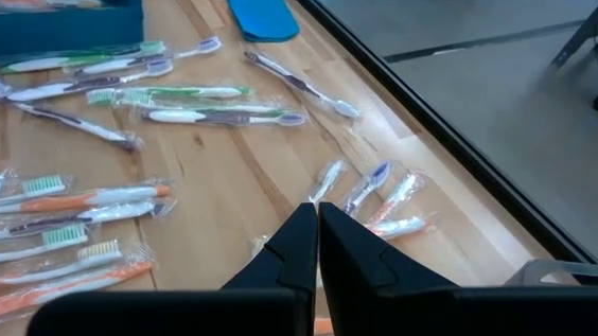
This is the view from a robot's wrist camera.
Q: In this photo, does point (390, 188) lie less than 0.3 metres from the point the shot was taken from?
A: No
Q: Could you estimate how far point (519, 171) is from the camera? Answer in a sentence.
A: From the look of it, point (519, 171) is 1.75 metres from the camera.
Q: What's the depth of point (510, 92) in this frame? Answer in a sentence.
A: The distance between the camera and point (510, 92) comes out to 2.20 metres.
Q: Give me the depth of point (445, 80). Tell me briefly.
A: Looking through the camera, point (445, 80) is about 2.16 metres away.
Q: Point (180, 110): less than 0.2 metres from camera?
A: No
